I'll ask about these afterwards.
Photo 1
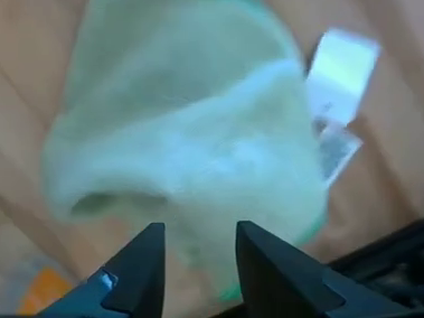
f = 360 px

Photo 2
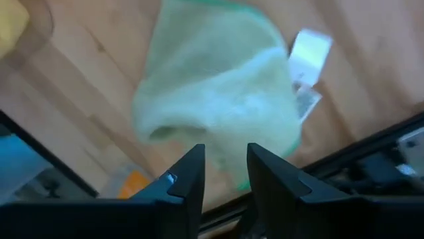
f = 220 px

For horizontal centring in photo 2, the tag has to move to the left.
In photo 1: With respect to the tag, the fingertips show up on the left side of the frame.
